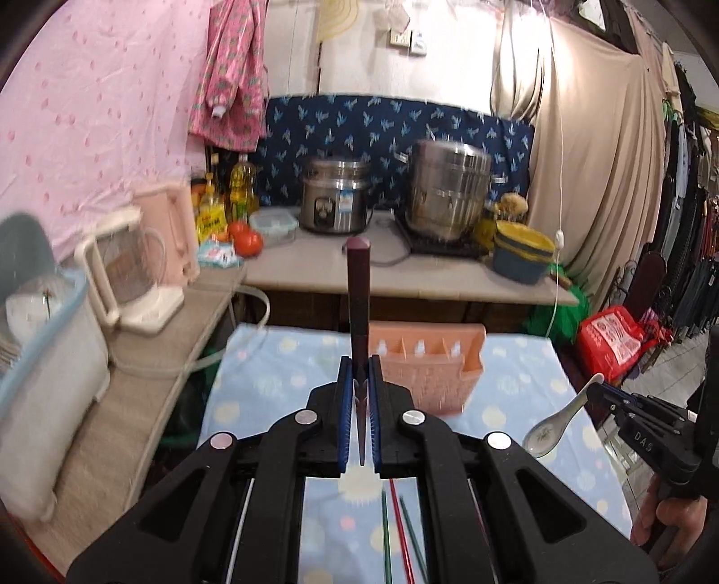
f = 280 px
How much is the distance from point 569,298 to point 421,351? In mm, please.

approx. 712 millimetres

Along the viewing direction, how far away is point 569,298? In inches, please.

approx. 30 inches

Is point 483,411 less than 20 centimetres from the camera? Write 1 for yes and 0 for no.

0

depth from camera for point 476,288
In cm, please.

approx. 74 centimetres

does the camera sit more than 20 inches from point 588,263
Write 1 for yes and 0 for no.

1

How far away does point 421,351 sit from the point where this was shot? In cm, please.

approx. 41 centimetres

